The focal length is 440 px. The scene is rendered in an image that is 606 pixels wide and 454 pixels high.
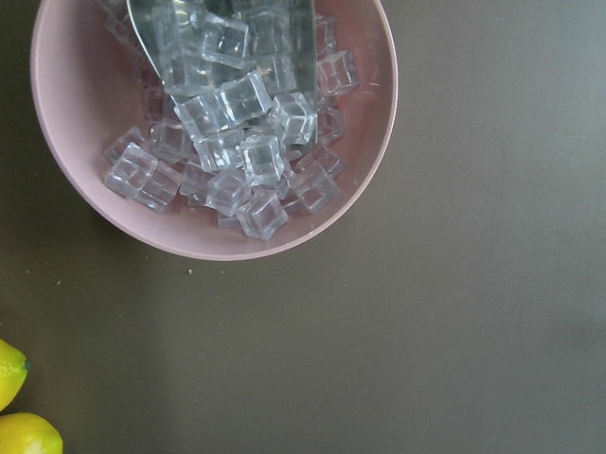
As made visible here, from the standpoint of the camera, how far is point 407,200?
1.212 ft

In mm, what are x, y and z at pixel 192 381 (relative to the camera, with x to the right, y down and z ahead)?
(-92, 129, 363)

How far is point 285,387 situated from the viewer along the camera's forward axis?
1.233ft

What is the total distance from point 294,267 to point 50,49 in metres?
0.223

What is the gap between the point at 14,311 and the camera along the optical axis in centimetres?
33.4

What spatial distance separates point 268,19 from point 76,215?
20.5cm

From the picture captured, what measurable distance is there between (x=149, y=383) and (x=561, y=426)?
39.0 centimetres

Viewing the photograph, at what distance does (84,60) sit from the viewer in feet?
0.864

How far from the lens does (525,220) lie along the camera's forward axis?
0.388 metres

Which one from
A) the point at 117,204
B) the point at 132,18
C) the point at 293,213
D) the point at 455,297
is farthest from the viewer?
the point at 455,297

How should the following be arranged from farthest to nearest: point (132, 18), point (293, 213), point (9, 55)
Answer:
point (9, 55)
point (293, 213)
point (132, 18)

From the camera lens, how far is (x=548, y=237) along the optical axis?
0.394 m

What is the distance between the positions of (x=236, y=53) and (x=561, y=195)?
1.023 ft

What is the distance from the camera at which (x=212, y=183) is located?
271mm

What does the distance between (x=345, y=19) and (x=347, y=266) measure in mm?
189

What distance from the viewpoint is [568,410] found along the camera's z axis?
0.424 meters

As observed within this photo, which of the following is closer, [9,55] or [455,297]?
[9,55]

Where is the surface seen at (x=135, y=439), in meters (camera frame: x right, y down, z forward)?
(-0.139, 0.177, 0.362)

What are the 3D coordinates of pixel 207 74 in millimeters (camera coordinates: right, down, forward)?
(-55, -86, 248)

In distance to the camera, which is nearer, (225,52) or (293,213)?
(225,52)

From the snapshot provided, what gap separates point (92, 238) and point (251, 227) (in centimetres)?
14.2

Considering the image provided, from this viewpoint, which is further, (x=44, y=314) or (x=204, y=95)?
(x=44, y=314)

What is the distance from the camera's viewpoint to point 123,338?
1.146ft
